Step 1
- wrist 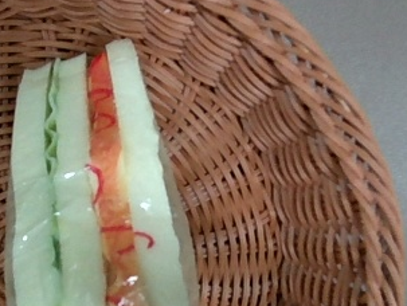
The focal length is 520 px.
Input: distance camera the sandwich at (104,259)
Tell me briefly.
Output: 15.1 cm from the camera.
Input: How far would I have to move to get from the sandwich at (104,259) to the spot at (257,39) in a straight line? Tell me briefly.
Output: Roughly 9.0 cm in a straight line.
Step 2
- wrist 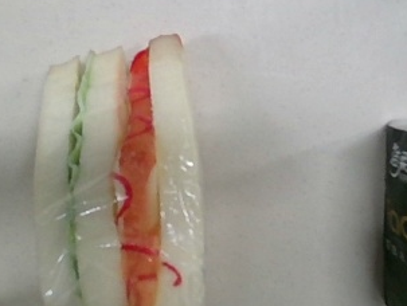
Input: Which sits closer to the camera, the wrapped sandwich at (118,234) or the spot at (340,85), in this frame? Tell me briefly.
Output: Going with the wrapped sandwich at (118,234).
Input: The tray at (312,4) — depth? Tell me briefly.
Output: The tray at (312,4) sits about 19.9 cm away.
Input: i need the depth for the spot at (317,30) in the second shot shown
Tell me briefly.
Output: Around 20.0 cm.
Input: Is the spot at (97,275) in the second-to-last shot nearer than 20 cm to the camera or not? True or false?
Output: true
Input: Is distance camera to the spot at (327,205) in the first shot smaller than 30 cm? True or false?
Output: true
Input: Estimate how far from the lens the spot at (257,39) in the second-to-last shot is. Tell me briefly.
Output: Around 18.0 cm.
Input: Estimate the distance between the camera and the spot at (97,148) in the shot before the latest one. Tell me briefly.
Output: About 17.0 cm.
